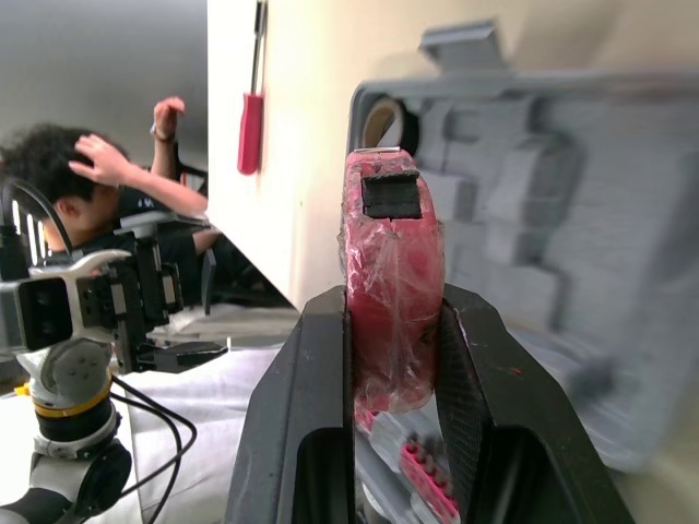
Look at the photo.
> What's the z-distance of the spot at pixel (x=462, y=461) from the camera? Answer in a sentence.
From the look of it, the spot at pixel (x=462, y=461) is 2.7 inches from the camera.
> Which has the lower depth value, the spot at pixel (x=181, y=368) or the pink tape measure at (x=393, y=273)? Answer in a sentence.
Checking the spot at pixel (x=181, y=368) against the pink tape measure at (x=393, y=273), the one with less depth is the pink tape measure at (x=393, y=273).
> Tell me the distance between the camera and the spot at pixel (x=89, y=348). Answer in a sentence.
The distance between the lens and the spot at pixel (x=89, y=348) is 11.5 inches.
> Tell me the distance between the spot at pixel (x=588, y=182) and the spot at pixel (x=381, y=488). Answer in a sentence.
As the crow flies, the spot at pixel (x=588, y=182) to the spot at pixel (x=381, y=488) is 8.8 inches.
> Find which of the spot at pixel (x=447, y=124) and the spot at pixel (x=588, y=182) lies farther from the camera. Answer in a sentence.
Between the spot at pixel (x=447, y=124) and the spot at pixel (x=588, y=182), the greater distance from the camera belongs to the spot at pixel (x=447, y=124).
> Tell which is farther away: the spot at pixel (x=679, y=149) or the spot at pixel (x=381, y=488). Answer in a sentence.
Of the spot at pixel (x=679, y=149) and the spot at pixel (x=381, y=488), the more distant from the viewpoint is the spot at pixel (x=381, y=488).
